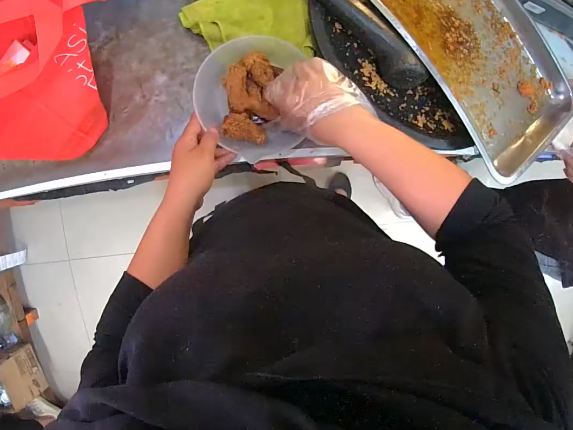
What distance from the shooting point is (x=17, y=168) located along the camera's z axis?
44.5 centimetres

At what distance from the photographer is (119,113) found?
0.46m

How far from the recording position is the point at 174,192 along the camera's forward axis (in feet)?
1.24

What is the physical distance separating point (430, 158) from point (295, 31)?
27.3cm

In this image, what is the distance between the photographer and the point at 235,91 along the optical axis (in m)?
0.46

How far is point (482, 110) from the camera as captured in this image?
1.489 feet

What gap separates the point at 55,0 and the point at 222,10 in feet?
0.97

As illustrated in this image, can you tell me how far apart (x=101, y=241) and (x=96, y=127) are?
0.93m

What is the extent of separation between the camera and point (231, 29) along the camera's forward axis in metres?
0.44

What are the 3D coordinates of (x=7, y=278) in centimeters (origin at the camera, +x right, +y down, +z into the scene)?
(-118.6, 25.8, 104.3)

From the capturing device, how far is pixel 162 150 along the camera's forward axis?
475 mm

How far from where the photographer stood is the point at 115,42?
0.45 meters

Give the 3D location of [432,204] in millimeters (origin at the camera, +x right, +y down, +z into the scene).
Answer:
(171, -13, 367)

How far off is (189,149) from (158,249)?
0.13 meters

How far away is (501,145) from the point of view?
0.46 metres

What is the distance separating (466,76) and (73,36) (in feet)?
1.83

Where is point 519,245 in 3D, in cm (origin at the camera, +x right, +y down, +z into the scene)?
(25.1, 2.7, 29.3)

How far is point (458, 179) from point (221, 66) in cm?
35.8
